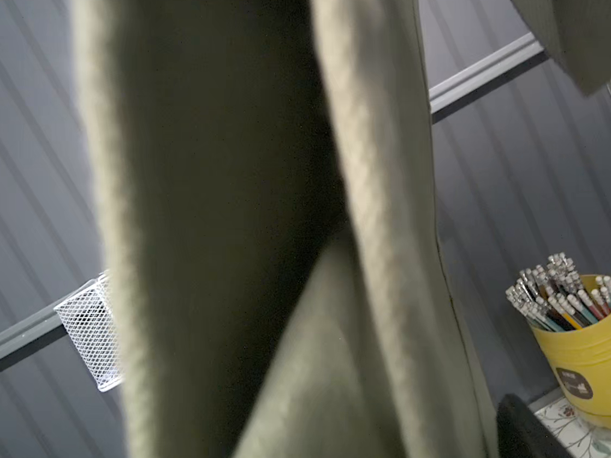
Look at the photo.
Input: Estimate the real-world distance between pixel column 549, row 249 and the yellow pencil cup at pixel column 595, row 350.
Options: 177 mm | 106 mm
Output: 177 mm
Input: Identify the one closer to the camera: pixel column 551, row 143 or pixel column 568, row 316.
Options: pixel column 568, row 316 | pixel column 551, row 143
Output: pixel column 568, row 316
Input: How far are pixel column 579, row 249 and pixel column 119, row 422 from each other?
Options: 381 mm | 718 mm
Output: 718 mm
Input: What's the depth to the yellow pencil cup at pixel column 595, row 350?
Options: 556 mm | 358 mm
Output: 358 mm
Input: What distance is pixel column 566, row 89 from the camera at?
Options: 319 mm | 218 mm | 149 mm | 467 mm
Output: 467 mm
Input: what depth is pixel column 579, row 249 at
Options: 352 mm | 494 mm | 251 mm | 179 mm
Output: 494 mm
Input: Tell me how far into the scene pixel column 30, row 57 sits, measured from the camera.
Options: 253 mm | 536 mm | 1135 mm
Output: 536 mm
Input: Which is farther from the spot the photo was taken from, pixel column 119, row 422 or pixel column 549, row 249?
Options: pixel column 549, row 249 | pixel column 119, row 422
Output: pixel column 119, row 422
